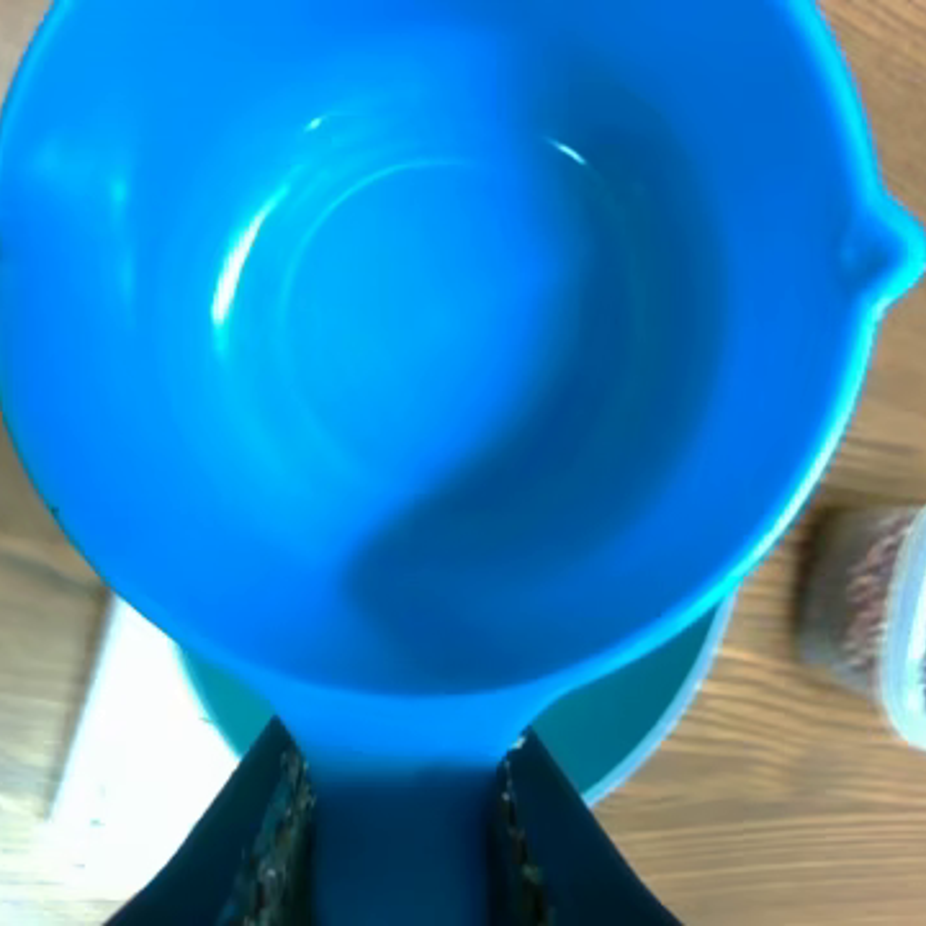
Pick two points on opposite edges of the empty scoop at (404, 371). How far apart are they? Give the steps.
Real size ≈ 8.5 cm
Edge pixels: (102, 572), (845, 78)
Size in the image = √((845 - 102)² + (572 - 78)²) = 892 px
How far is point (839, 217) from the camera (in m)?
0.083
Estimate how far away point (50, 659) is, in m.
0.267
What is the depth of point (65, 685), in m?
0.269
